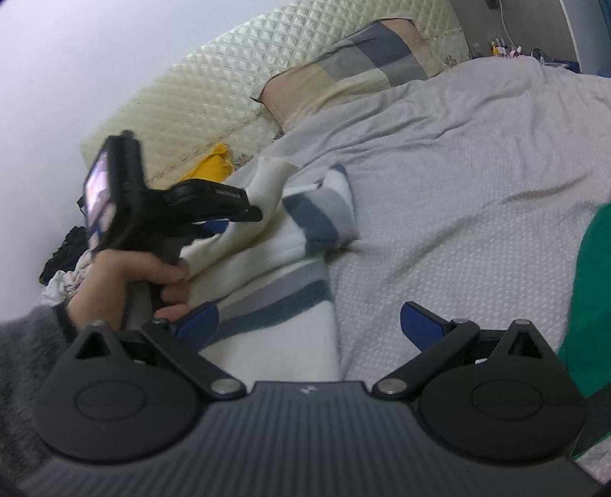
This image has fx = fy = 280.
depth order the surface at (269, 138) vs the surface at (177, 310) - farther: surface at (269, 138)
estimated depth of the surface at (456, 265) (mm): 218
relative depth the surface at (131, 37) wrt the surface at (384, 212) (mm): 454
shallower of the surface at (80, 272) and the surface at (487, 110): surface at (487, 110)
Euclidean distance the surface at (384, 212) to the surface at (131, 37) (mm): 1276
Euclidean the surface at (80, 272)–the surface at (269, 138) (mm): 967
